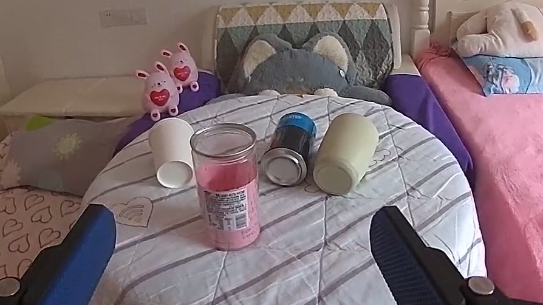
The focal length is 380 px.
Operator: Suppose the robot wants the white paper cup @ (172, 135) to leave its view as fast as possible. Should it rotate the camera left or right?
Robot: Right.
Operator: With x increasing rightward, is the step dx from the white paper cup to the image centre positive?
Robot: Yes.
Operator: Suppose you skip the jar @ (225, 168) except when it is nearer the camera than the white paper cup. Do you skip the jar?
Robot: No.
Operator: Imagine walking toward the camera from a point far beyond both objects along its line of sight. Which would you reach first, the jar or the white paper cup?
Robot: The white paper cup.
